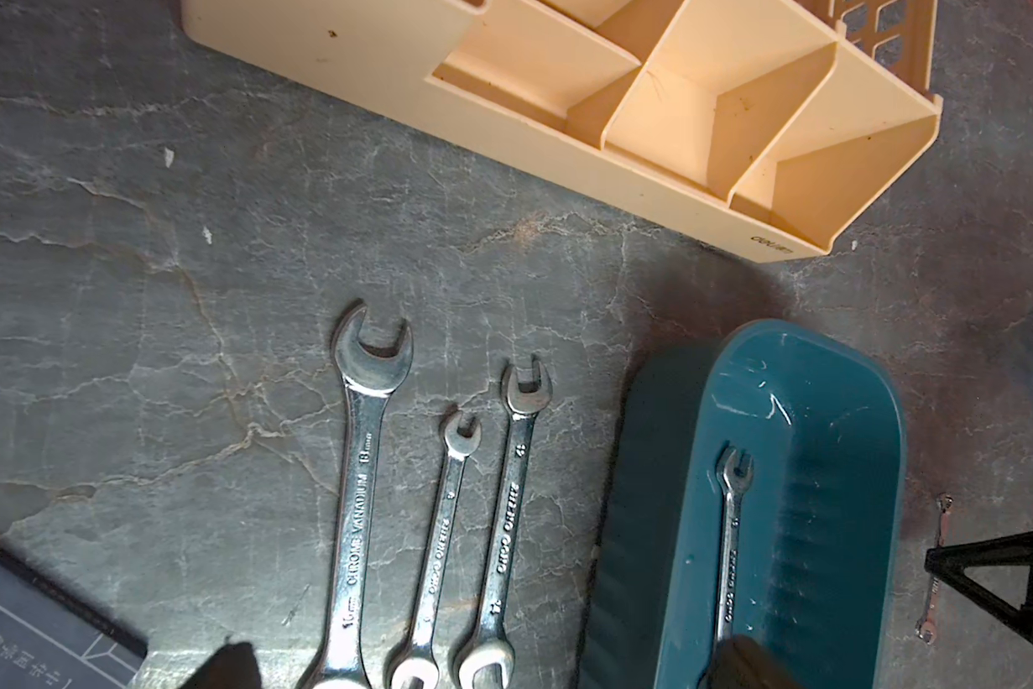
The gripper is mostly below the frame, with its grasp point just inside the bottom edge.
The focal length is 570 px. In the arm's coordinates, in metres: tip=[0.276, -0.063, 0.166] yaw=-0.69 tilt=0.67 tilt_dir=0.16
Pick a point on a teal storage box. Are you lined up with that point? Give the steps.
Teal storage box: at (779, 394)
Going straight down, the gripper lands at: (310, 484)
Gap right in the image ≈ 0.285 m
Gap up in the image ≈ 0.027 m
Image right, in the arm's axes = (cos(yaw), sin(yaw)) = (cos(-0.69), sin(-0.69)) = (0.771, -0.637)
Image up, in the arm's axes = (-sin(yaw), cos(yaw)) = (0.637, 0.771)
Move = gap right × image right + gap up × image up = 0.285 × (0.771, -0.637) + 0.027 × (0.637, 0.771) = (0.237, -0.161) m
Goal = tip + move = (0.276, -0.063) + (0.237, -0.161) = (0.513, -0.224) m
Distance to move = √(0.237² + (-0.161)²) = 0.287 m
Lined up (within 0.02 m)? 0.287 ≥ 0.02, so no
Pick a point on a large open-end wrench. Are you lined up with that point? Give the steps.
Large open-end wrench: at (487, 649)
Going straight down, the gripper lands at: (310, 484)
Gap right in the image ≈ 0.081 m
Gap up in the image ≈ -0.079 m
Image right, in the arm's axes = (cos(yaw), sin(yaw)) = (cos(-0.69), sin(-0.69)) = (0.771, -0.637)
Image up, in the arm's axes = (-sin(yaw), cos(yaw)) = (0.637, 0.771)
Move = gap right × image right + gap up × image up = 0.081 × (0.771, -0.637) + (-0.079) × (0.637, 0.771) = (0.012, -0.113) m
Goal = tip + move = (0.276, -0.063) + (0.012, -0.113) = (0.288, -0.176) m
Distance to move = √(0.012² + (-0.113)²) = 0.114 m
Lined up (within 0.02 m)? 0.114 ≥ 0.02, so no
